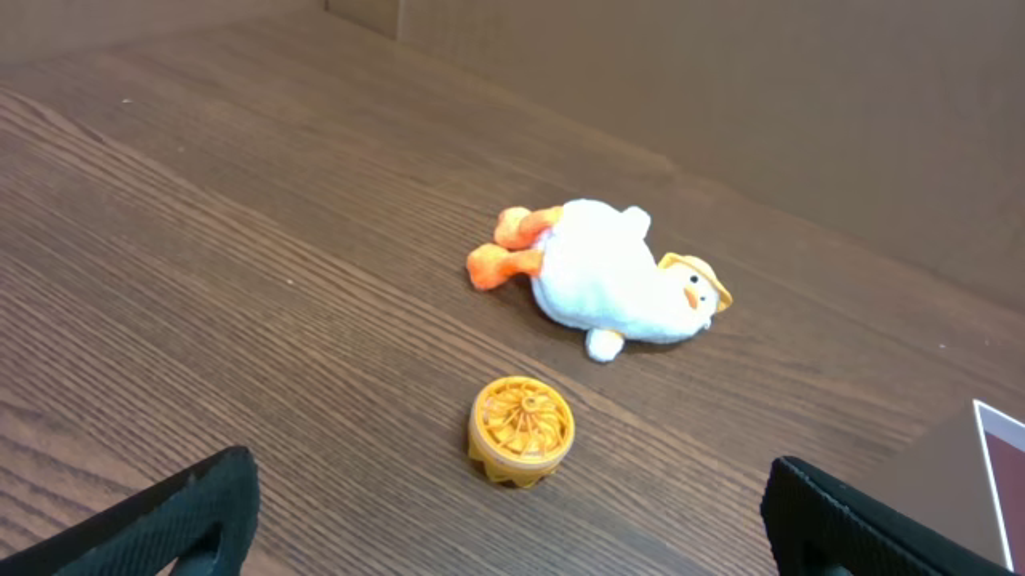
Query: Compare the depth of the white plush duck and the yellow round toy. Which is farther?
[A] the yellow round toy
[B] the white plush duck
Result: B
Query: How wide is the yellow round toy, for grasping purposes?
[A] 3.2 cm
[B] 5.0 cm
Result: B
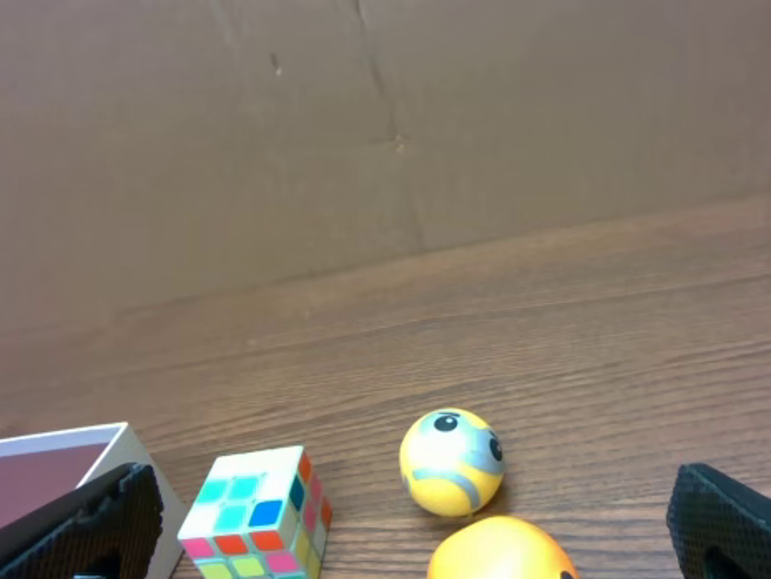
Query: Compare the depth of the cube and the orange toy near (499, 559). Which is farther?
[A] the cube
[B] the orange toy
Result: A
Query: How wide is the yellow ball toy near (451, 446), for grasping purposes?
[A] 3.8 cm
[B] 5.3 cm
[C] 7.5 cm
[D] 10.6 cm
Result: B
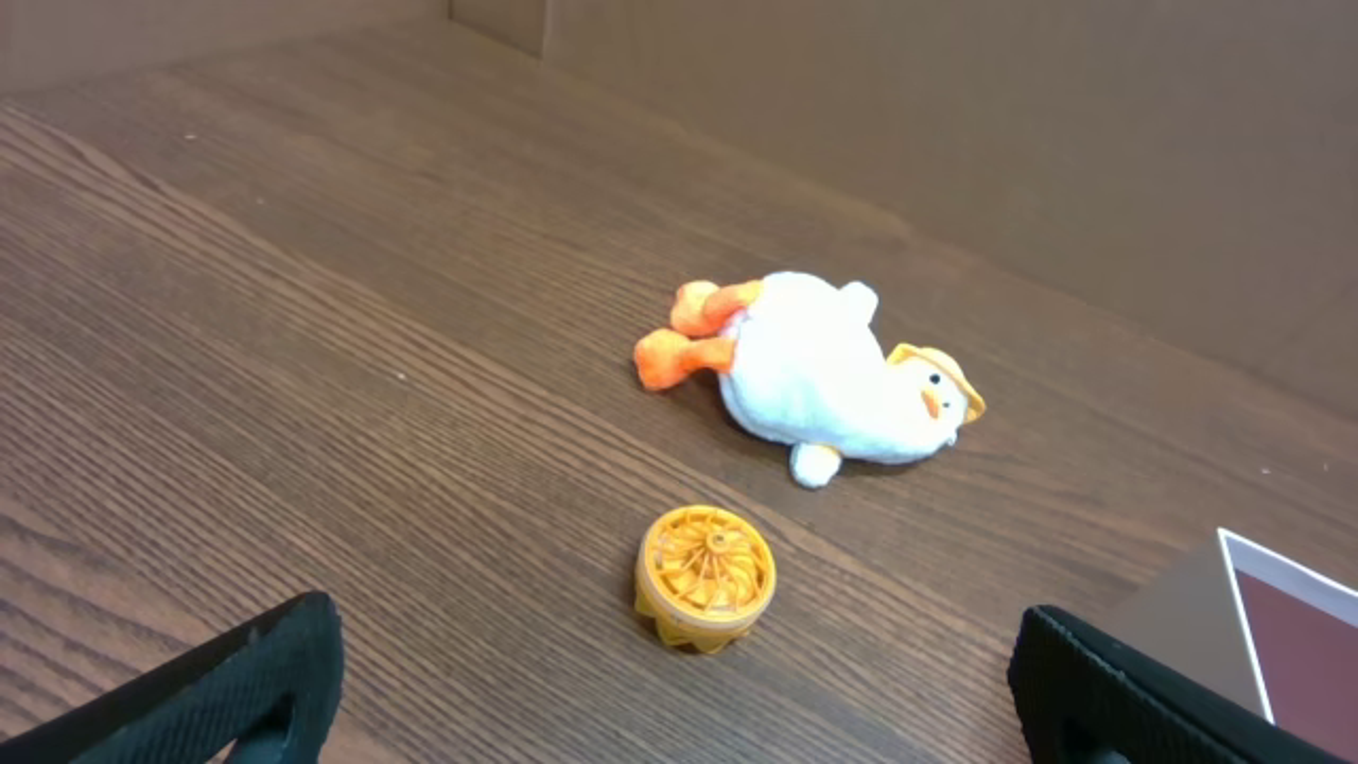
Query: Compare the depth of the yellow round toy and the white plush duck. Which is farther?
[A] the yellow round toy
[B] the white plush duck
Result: B
